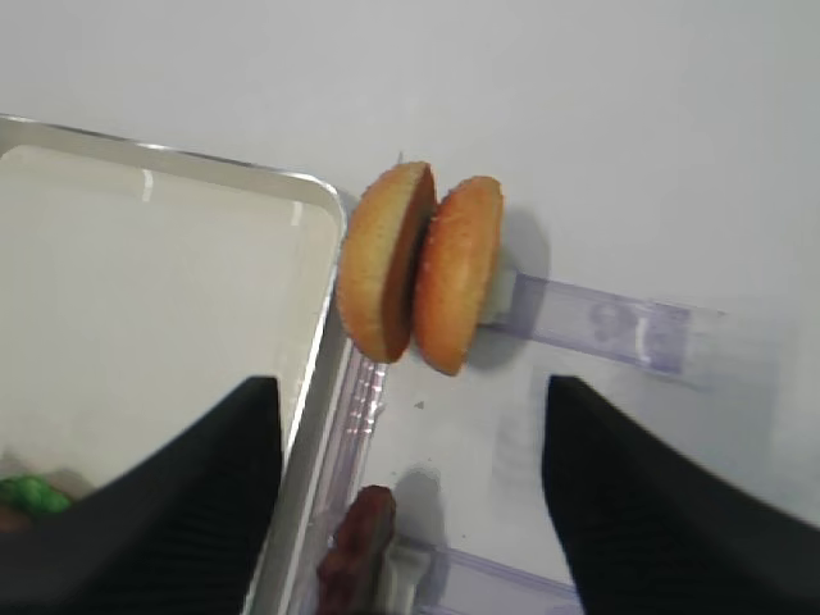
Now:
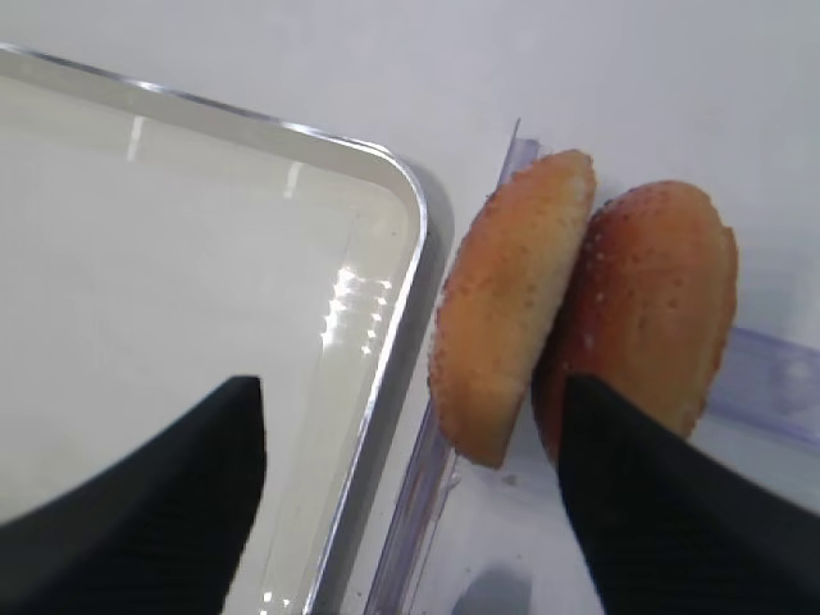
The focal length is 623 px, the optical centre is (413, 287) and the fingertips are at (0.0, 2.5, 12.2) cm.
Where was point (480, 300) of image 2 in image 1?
[354, 239]
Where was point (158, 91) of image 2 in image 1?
[164, 149]
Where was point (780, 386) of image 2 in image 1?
[598, 322]
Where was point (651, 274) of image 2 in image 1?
[455, 221]
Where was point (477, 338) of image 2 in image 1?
[353, 260]
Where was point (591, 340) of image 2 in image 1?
[427, 265]
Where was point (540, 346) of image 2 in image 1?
[387, 260]
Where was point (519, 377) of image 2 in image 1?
[378, 279]
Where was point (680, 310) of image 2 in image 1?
[469, 238]
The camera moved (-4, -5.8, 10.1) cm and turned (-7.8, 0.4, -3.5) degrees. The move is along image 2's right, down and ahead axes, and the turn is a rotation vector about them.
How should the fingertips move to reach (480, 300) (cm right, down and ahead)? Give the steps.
In image 1: (354, 239)
Lens distortion: small
Without the rotation = (354, 239) rotated by (7.8, -0.4, 3.5) degrees = (354, 148)
Shift in y = 148 − 300 = -152 px
Pixels from centre = 148 − 287 = -139 px
Depth = (focal length × move down − pixels from centre × move ahead) ÷ shift = (623 × (-5.8) − (-139) × 10.1) ÷ (-152) = (-3613.4 − (-1403.9)) ÷ (-152) = -2209.5 ÷ (-152) = 14.5 cm
Right of the camera = (x − centre x) × depth ÷ focal length = (480 − 413) × 14.5 ÷ 623 = 1.6 cm
Down from the camera = (y − centre y) × depth ÷ focal length = (300 − 287) × 14.5 ÷ 623 = 0.3 cm
Offset = (right, down, depth) − fingertips = (1.6, 0.3, 14.5) − (0.0, 2.5, 12.2) = (1.6, -2.2, 2.3) cm
Between the fingers? no
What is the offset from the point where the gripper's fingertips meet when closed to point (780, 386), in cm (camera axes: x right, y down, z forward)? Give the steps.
In image 1: (598, 322)
Lens distortion: small
Without the rotation = (598, 322) rotated by (7.8, -0.4, 3.5) degrees = (593, 248)
Shift in x = 593 − 780 = -187 px
Pixels from centre = 593 − 413 = 180 px
Depth = (focal length × move right − pixels from centre × move ahead) ÷ shift = (623 × (-4) − 180 × 10.1) ÷ (-187) = (-2492 − 1818) ÷ (-187) = -4310 ÷ (-187) = 23.0 cm
Right of the camera ≈ 13.4 cm
Down from the camera ≈ 3.6 cm
Offset = (right, down, depth) − fingertips = (13.4, 3.6, 23.0) − (0.0, 2.5, 12.2) = (13.4, 1.1, 10.8) cm
Between the fingers? no
